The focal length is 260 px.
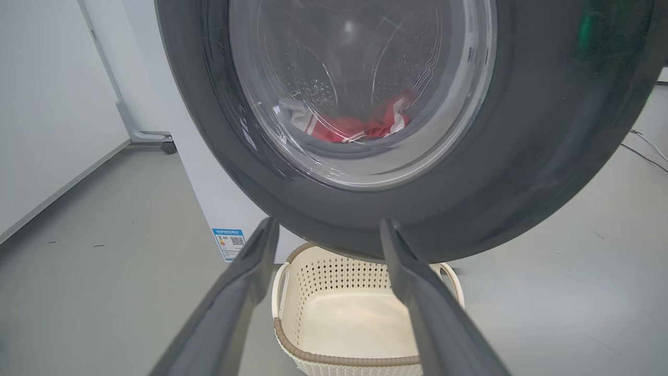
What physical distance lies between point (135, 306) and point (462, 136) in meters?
0.66

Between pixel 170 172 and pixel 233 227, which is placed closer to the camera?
pixel 233 227

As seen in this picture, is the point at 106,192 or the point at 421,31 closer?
the point at 421,31

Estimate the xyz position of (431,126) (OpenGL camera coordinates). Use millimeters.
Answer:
(146, 110, -383)

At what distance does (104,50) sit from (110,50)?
27 millimetres

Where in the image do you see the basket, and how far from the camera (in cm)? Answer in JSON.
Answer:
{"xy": [339, 323], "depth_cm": 49.6}

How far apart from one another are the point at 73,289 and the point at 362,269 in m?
0.60

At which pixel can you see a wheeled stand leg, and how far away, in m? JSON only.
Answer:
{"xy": [156, 141], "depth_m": 0.997}

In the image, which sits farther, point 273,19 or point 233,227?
point 233,227

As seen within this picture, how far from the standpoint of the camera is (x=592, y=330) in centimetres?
50.9

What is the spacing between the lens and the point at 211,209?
1.550 feet

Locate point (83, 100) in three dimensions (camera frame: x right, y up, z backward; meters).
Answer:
(-0.821, 0.322, -0.793)

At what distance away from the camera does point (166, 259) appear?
581mm

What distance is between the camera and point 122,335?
0.45m

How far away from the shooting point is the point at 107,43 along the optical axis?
0.81m

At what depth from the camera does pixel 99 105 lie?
2.803 feet

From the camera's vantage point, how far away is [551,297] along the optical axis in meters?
0.57

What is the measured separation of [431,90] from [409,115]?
0.05 metres

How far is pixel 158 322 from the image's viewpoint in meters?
0.47
